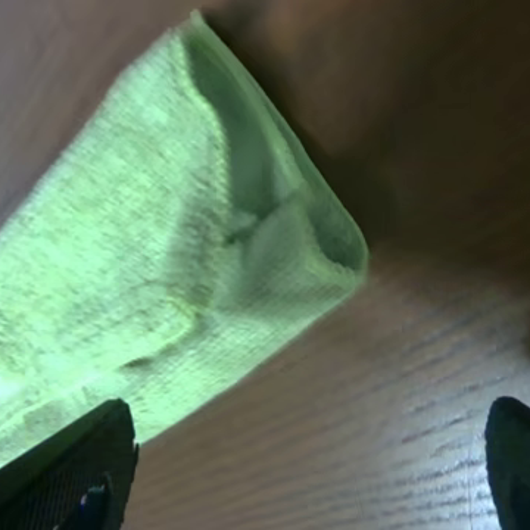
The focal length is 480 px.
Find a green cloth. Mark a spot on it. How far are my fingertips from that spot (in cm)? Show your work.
Where the fingertips would meet: at (302, 438), depth ≈ 9.5 cm
Green cloth: at (178, 249), depth ≈ 14.9 cm
Forward = object depth - fingertip depth = 14.9 - 9.5 = 5.4 cm
Right of the fingertips ≈ -3.9 cm
Down from the fingertips ≈ -3.9 cm
Distance = sqrt(forward^2 + right^2 + down^2) = sqrt(5.4^2 + (-3.9)^2 + (-3.9)^2) = 7.7 cm
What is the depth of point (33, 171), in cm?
22.1
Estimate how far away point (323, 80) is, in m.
0.135
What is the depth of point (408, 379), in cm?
13.0
